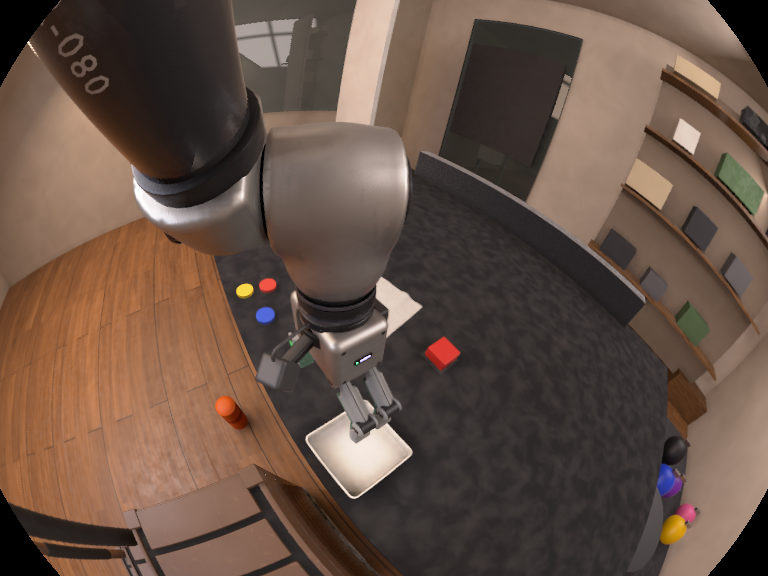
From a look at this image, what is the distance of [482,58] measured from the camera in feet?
6.868

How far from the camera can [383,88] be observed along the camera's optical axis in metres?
2.874

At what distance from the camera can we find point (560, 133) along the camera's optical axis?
194.4cm

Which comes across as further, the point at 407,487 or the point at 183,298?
the point at 183,298

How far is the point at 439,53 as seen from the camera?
2504 millimetres

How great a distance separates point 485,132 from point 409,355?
3057 mm

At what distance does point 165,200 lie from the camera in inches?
2.80

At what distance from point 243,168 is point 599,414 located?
0.846m

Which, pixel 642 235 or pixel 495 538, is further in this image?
pixel 642 235

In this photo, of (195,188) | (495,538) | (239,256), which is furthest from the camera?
(239,256)

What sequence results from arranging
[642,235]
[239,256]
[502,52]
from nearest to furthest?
[239,256] → [642,235] → [502,52]

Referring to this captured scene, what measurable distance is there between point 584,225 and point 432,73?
2815 millimetres

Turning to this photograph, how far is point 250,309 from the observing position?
1.815ft

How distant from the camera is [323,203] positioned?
11.8 centimetres

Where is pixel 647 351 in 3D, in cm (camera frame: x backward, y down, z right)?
(-69.8, 27.7, 115.0)

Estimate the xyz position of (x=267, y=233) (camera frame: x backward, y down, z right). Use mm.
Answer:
(-123, -28, -60)

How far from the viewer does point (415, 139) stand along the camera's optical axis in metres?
3.484

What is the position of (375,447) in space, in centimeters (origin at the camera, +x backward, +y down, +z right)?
(-39.0, 27.3, -1.5)

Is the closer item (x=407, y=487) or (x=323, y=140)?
(x=323, y=140)

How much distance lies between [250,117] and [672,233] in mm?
2881

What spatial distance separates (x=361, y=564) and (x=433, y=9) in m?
5.169

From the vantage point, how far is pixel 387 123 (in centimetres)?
334.1

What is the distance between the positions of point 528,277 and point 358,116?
208.6 centimetres
